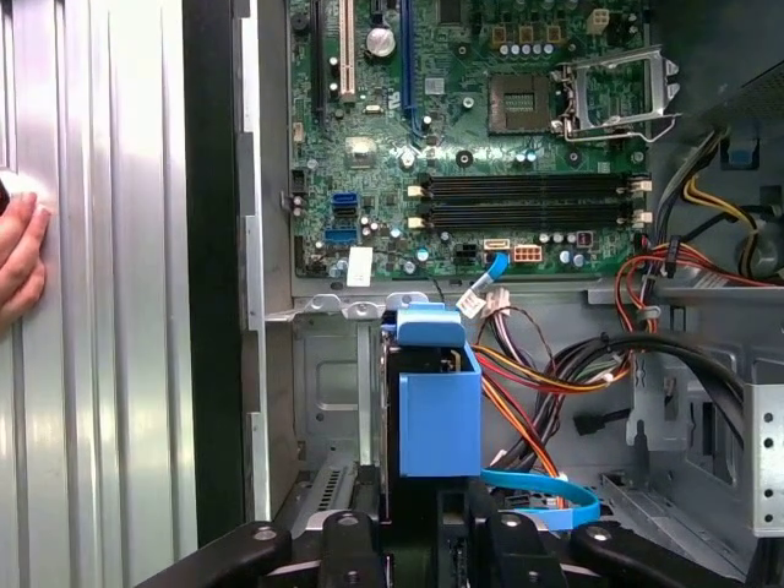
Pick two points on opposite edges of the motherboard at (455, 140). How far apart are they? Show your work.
Real size ≈ 24.6 cm
Opposite edges: (292, 140), (649, 140)
Size in pixels = 649 - 292 = 357 px
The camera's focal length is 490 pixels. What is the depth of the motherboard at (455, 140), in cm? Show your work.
Depth = focal length × real size / size in pixels = 490 × 24.6 / 357 = 33.8 cm
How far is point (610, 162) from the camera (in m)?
0.334
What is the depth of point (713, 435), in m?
0.337
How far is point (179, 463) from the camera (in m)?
0.363
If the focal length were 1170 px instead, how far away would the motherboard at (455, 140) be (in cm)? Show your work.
Depth = focal length × real size / size in pixels = 1170 × 24.6 / 357 = 80.6 cm
